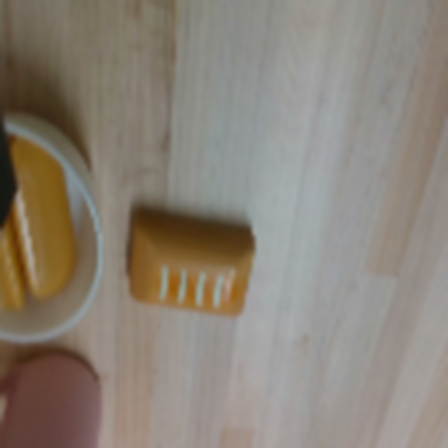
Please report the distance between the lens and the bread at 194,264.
Roughly 12.8 in from the viewpoint.
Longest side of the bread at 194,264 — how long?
3.5 in, roughly.
